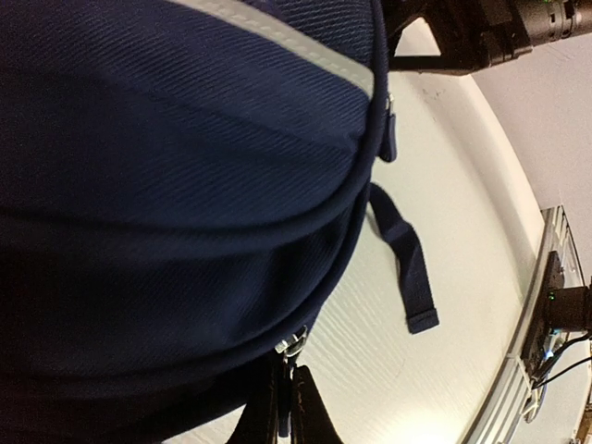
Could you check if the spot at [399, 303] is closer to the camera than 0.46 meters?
yes
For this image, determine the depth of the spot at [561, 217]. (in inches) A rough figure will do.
16 inches
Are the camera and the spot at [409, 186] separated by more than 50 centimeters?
no
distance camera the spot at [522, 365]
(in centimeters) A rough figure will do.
28 centimeters
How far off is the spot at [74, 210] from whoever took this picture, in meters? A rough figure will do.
0.08 meters
